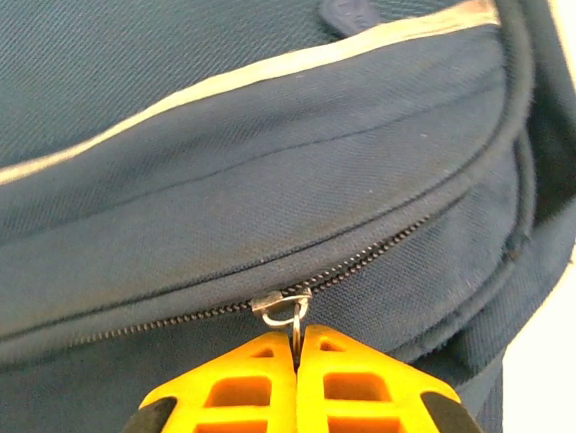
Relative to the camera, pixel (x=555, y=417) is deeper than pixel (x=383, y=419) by 10.1 cm.
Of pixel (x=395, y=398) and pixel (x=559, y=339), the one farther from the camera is pixel (x=559, y=339).
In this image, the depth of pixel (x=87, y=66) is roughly 14.4 cm.
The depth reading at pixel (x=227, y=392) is 7.3 cm.
